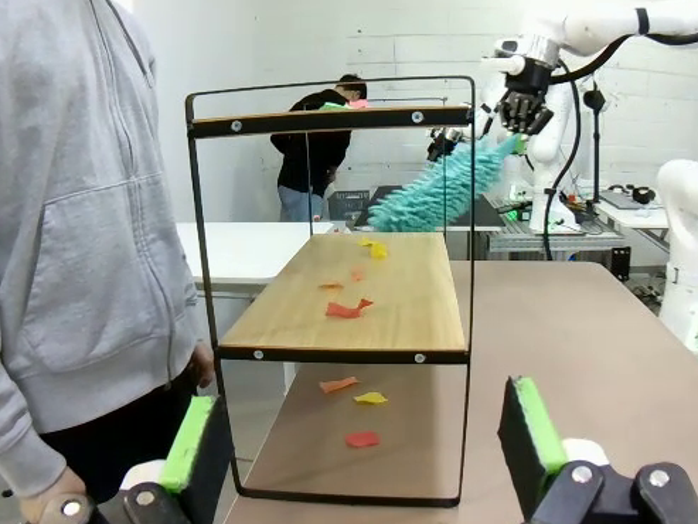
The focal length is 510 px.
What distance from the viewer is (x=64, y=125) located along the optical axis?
1.459 ft

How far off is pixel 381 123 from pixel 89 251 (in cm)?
32.9

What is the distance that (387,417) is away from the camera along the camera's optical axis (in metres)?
0.58

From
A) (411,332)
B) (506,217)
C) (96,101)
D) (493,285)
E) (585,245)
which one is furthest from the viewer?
(506,217)

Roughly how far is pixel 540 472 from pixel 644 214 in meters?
2.35

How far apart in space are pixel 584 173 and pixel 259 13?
2.54 m

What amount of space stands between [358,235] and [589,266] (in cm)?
63.9

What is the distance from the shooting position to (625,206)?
2195 mm

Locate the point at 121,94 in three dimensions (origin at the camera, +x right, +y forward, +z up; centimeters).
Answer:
(-27.0, 54.6, 19.9)

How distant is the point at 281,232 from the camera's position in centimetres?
153.2

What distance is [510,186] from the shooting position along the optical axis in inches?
108.92

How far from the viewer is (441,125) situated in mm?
333

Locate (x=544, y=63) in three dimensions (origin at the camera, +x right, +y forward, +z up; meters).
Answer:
(0.378, 0.886, 0.377)

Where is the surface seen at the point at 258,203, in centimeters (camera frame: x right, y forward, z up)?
(-61.0, 341.3, 39.5)

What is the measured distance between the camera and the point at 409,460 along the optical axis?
0.49 meters

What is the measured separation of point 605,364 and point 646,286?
3223 millimetres

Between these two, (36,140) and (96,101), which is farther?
(96,101)

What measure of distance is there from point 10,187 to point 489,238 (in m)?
1.98

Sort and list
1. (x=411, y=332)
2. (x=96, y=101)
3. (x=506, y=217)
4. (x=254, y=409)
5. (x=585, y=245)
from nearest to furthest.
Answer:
1. (x=411, y=332)
2. (x=96, y=101)
3. (x=585, y=245)
4. (x=254, y=409)
5. (x=506, y=217)

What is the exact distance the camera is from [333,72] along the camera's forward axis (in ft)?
11.56

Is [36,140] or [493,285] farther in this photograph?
[493,285]

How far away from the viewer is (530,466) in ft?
0.35

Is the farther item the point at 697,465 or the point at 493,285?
the point at 493,285
